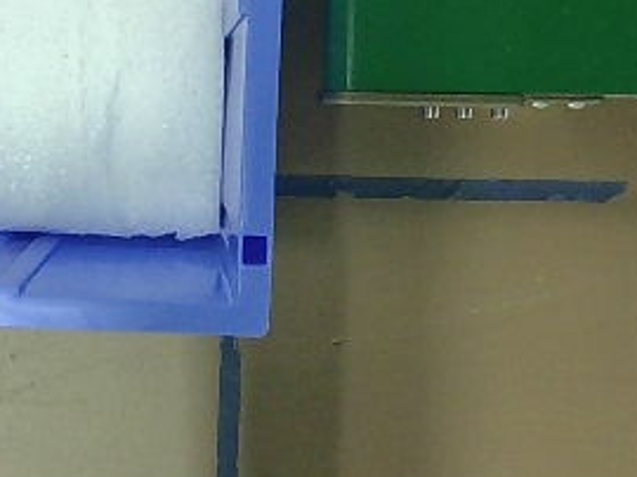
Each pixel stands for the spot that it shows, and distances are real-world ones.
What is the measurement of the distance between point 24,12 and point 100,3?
3.3 cm

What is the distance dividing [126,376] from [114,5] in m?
0.177

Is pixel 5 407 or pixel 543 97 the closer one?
pixel 543 97

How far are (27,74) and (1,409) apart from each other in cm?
16.4

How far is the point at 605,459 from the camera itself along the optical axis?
0.565 m

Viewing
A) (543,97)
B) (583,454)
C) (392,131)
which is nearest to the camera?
(543,97)

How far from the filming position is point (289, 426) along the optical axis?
542 millimetres

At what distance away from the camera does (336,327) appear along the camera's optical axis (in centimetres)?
53.5

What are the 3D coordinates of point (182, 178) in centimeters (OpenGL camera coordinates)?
(-6.0, 2.7, -48.6)

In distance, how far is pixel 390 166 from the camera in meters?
0.524

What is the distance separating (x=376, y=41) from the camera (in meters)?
0.454

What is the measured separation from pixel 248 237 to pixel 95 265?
3.51 inches

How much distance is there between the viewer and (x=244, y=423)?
1.769 ft

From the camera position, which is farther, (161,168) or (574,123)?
(574,123)

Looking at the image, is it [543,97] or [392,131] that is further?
[392,131]

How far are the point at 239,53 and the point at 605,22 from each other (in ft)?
0.517

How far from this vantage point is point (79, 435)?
1.739ft

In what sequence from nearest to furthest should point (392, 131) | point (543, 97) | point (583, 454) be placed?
point (543, 97), point (392, 131), point (583, 454)

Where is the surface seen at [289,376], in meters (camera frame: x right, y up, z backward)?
(-0.015, -0.066, -0.537)

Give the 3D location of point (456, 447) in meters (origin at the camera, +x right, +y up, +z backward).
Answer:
(0.066, -0.101, -0.554)

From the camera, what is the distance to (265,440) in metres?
0.542

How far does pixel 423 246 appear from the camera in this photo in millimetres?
532

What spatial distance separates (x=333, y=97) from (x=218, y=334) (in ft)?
0.413
